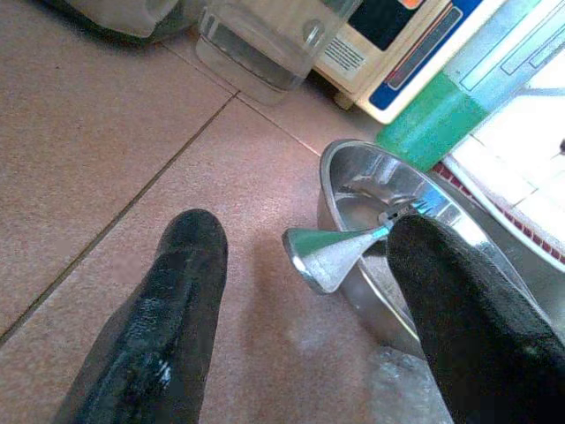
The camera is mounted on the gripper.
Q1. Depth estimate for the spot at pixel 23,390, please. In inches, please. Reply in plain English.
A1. The spot at pixel 23,390 sits about 3.3 in away.

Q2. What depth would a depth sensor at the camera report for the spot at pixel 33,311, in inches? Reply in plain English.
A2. About 3.7 in.

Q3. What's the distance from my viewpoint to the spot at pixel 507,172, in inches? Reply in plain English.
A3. Around 20.2 in.

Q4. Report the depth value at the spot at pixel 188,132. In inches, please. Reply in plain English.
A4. The camera is 7.1 in from the spot at pixel 188,132.

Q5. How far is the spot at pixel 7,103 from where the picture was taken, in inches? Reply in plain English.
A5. It's 5.0 in away.

